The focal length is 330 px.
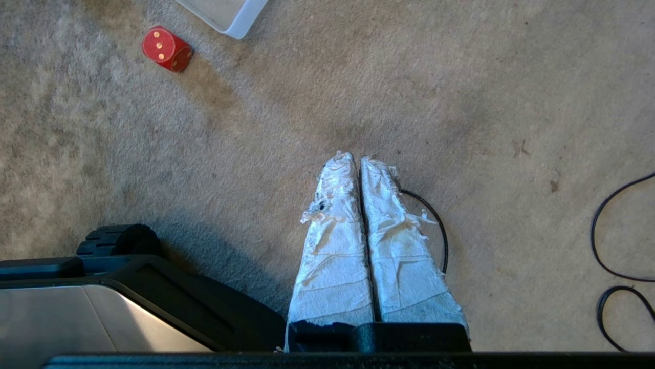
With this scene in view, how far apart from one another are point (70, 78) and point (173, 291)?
41.2 cm

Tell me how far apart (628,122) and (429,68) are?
0.329m

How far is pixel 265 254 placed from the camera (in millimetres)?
559

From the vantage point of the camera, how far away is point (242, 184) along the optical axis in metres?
0.541

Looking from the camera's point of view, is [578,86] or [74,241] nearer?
[578,86]

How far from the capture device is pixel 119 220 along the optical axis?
1.820 ft

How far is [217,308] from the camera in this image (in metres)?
0.377

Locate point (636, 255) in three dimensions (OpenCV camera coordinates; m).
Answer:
(0.520, 0.117, 0.552)

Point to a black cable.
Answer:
(604, 204)

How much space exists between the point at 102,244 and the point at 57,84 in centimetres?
28.4

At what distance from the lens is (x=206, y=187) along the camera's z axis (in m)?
0.543

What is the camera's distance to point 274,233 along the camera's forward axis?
0.553 meters

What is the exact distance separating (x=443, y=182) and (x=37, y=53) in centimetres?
67.9

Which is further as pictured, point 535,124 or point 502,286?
point 502,286

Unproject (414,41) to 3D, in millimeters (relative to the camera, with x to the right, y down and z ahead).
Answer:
(131, -222, 502)

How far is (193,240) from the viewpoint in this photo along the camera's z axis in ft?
1.830

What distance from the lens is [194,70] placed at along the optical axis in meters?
0.515
